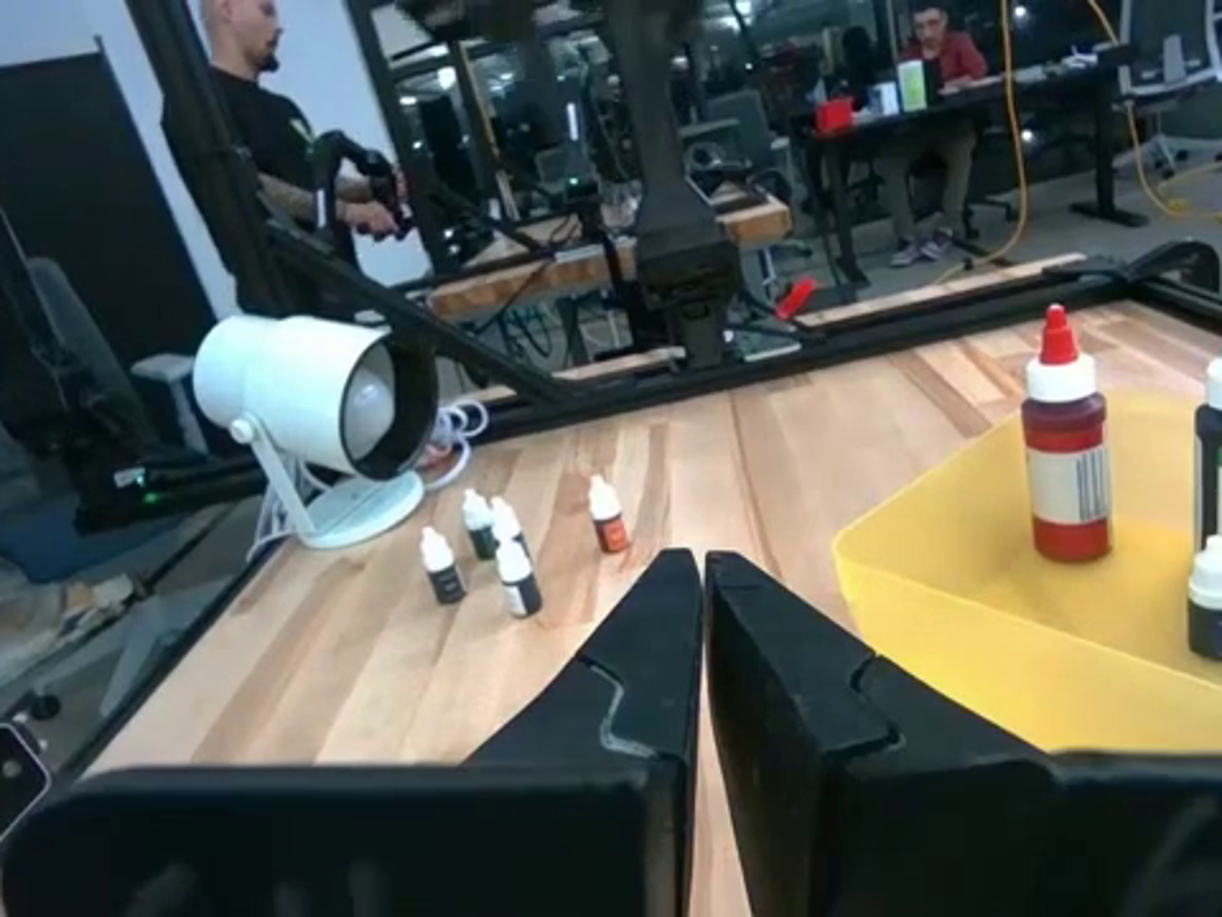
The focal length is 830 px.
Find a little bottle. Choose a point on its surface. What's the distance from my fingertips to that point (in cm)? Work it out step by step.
Where the fingertips would meet: at (715, 595), depth ~ 10.9 cm
Little bottle: at (523, 597), depth ~ 46.8 cm
Forward = object depth - fingertip depth = 46.8 - 10.9 = 35.9 cm
Right of the fingertips ~ -7.4 cm
Down from the fingertips ~ 6.2 cm
Distance = sqrt(forward**2 + right**2 + down**2) = sqrt(35.9**2 + (-7.4)**2 + 6.2**2) = 37.2 cm
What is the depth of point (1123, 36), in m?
4.04
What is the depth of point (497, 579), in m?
0.52
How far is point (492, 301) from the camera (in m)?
1.76
